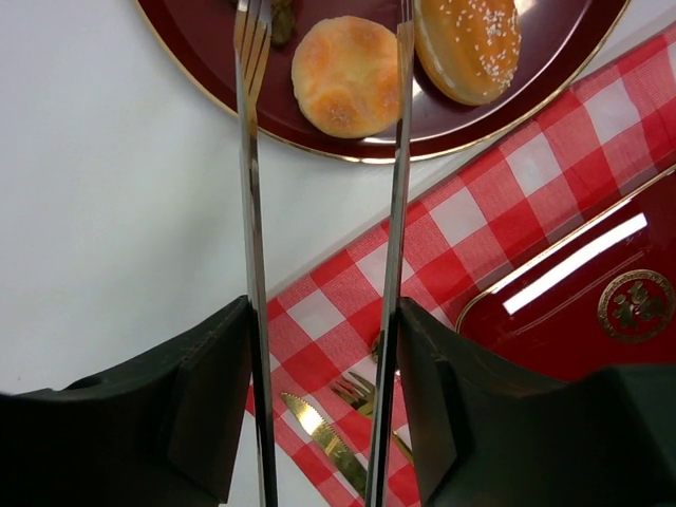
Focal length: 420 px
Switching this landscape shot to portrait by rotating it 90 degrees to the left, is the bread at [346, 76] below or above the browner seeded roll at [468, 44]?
below
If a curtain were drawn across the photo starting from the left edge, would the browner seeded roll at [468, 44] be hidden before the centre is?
no
